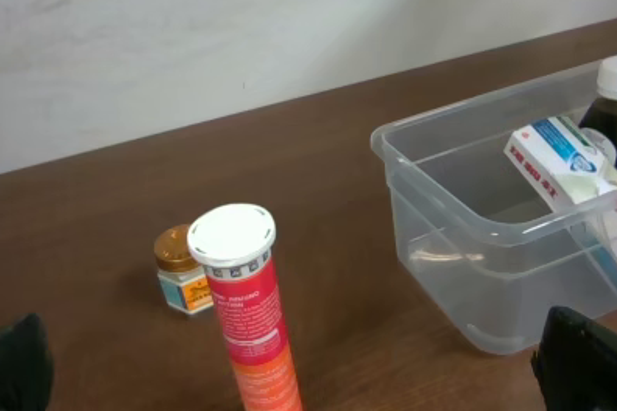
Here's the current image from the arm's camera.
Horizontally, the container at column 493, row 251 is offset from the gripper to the right.
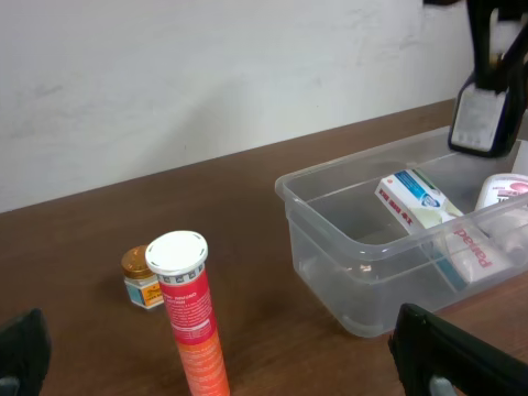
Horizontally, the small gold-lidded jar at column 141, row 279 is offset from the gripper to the left.
